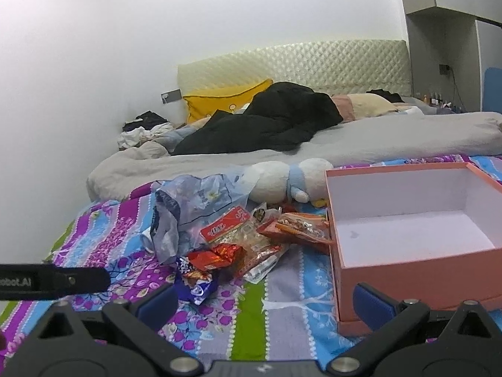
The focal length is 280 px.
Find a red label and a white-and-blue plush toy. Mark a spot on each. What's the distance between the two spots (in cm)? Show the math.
Red label: at (237, 215), depth ≈ 57.7 cm
White-and-blue plush toy: at (278, 181), depth ≈ 62.5 cm
Gap across the image ≈ 11.8 cm
Depth gap = 62.5 - 57.7 = 4.8 cm
Total distance = √(gap across the image² + depth gap²) = √(11.8² + 4.8²) = 12.7 cm
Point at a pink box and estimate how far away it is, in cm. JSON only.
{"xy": [439, 233], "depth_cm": 47.5}
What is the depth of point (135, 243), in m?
0.600
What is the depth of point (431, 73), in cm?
170.5
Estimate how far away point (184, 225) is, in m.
0.591
